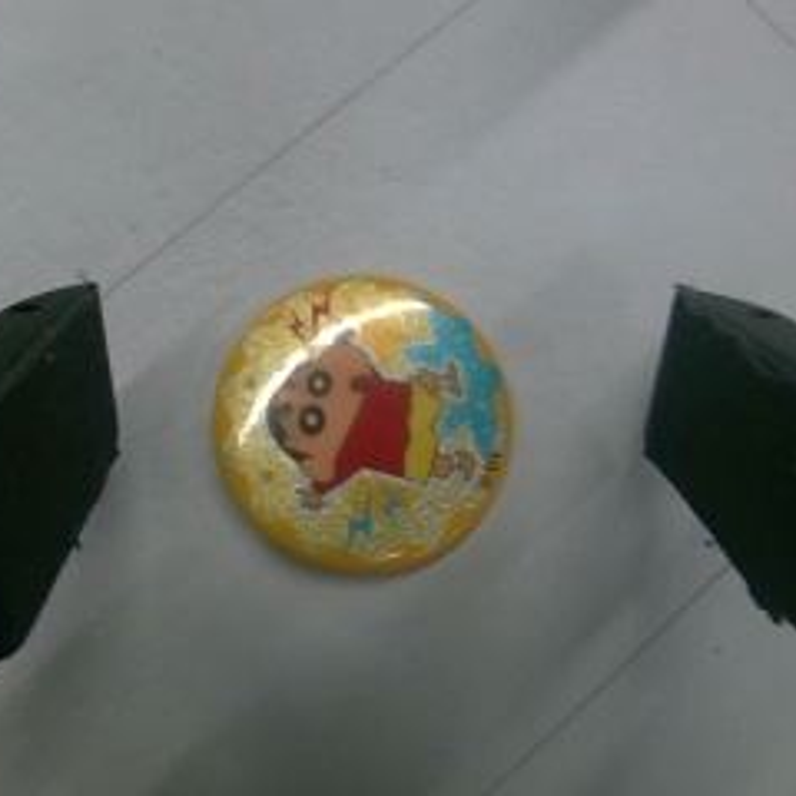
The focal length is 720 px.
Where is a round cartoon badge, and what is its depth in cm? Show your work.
Position in the image: (363, 406)
Opposite edges: (363, 276), (363, 572)
Size in the image = 572 - 276 = 296 px
Real size ~ 4.4 cm
Distance = focal length * real size / size in the image = 720 * 4.4 / 296 = 10.7 cm
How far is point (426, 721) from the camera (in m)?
0.103
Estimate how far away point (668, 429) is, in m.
0.092
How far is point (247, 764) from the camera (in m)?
0.103
